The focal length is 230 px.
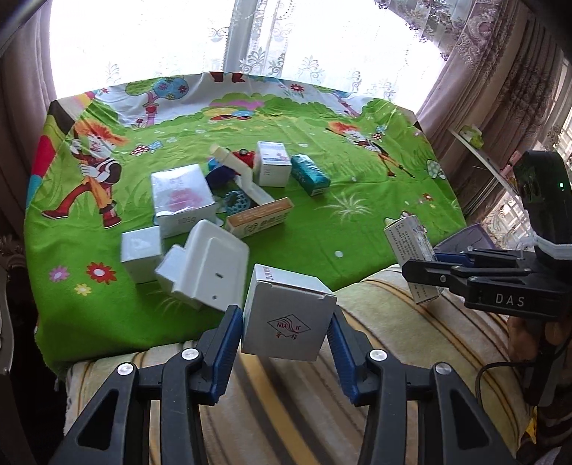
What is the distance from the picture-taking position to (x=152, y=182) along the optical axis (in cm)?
23.9

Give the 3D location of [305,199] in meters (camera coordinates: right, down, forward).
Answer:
(0.028, -0.048, 0.331)

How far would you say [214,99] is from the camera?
52.4 cm

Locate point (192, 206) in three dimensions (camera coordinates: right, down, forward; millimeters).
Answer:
(-98, -29, 227)

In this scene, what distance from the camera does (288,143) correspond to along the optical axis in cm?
43.2

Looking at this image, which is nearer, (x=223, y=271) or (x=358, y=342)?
(x=358, y=342)

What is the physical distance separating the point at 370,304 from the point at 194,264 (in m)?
0.155

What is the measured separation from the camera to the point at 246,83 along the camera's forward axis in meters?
0.564

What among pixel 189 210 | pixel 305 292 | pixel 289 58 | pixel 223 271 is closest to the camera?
pixel 305 292

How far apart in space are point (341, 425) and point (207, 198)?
9.41 inches

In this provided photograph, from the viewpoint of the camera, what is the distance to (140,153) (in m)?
0.324

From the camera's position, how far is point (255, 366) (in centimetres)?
13.2

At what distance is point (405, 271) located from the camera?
0.551ft

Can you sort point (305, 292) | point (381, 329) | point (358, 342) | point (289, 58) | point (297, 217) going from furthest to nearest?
point (289, 58), point (297, 217), point (381, 329), point (305, 292), point (358, 342)

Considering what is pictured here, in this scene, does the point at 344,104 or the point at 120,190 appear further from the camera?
the point at 344,104

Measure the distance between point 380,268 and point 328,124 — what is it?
1.444 ft

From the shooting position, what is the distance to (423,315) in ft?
0.538

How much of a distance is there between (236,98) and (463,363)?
691 millimetres

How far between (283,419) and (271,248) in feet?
0.608

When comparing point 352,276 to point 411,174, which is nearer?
point 352,276

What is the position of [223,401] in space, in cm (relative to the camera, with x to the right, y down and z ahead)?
(-3.8, 10.1, 10.7)

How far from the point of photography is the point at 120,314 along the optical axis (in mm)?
165

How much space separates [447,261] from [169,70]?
800 mm
